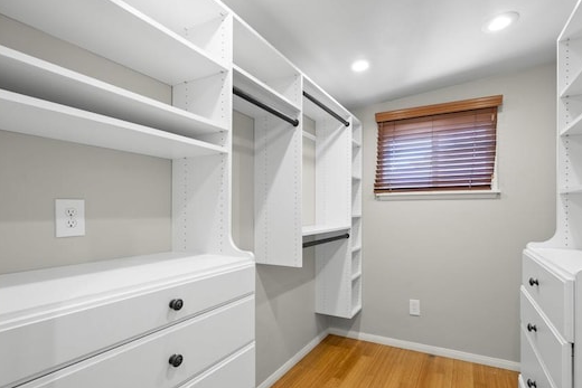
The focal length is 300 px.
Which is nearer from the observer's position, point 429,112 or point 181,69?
point 181,69

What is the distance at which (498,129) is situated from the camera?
2.26 metres

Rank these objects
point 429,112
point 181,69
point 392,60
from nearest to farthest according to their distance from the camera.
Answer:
point 181,69, point 392,60, point 429,112

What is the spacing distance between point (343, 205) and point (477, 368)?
5.44 ft

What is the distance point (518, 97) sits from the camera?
2.19 m

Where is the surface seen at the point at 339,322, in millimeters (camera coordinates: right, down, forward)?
(492, 1281, 2874)

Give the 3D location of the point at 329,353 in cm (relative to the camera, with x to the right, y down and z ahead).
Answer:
(34, 140, 252)

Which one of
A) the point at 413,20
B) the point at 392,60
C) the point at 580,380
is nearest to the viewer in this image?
the point at 580,380

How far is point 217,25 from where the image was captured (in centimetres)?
130

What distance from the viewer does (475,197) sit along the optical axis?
91.3 inches

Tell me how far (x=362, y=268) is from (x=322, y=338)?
77 cm

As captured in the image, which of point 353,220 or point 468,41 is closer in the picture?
point 468,41

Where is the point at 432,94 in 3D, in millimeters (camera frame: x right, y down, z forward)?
(1232, -857, 2538)

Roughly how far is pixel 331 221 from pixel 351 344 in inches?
46.4

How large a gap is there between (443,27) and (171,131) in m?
1.59

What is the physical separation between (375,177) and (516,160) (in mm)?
1099

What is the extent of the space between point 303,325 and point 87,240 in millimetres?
1878

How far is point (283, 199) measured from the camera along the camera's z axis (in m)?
1.85

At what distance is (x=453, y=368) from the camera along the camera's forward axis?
219cm

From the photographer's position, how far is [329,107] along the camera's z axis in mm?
2381

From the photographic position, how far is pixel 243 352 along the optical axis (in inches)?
46.0

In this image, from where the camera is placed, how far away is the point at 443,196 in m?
2.43
